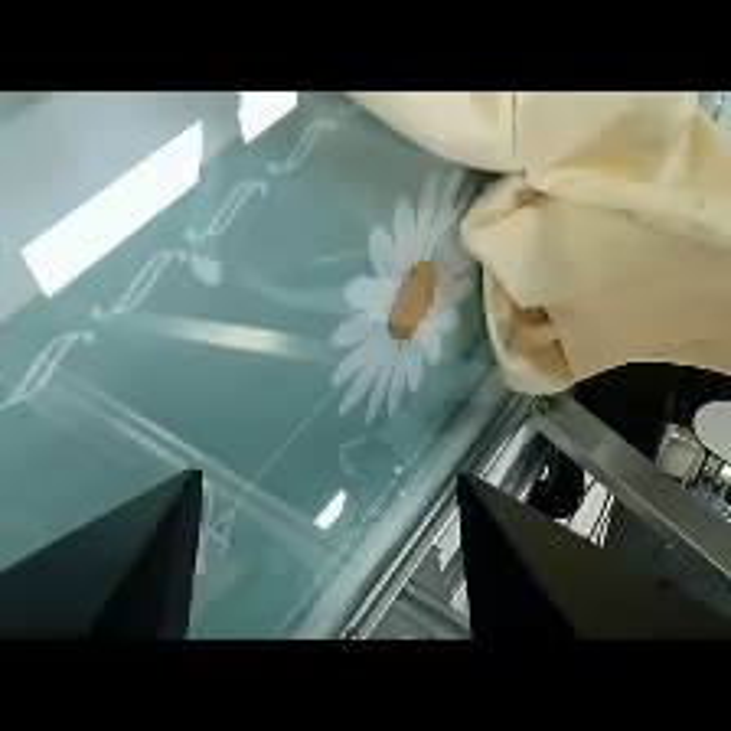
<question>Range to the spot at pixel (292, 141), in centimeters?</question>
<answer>about 23.5 centimeters</answer>
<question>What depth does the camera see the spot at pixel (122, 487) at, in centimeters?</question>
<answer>about 23.5 centimeters</answer>
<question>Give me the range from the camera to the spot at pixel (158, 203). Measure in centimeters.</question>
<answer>about 20.2 centimeters</answer>
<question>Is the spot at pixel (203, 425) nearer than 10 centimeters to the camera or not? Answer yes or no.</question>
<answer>no</answer>
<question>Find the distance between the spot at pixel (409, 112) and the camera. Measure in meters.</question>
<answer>about 0.250 meters</answer>
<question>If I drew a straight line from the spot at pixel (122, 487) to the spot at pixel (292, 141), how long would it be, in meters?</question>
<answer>about 0.116 meters</answer>
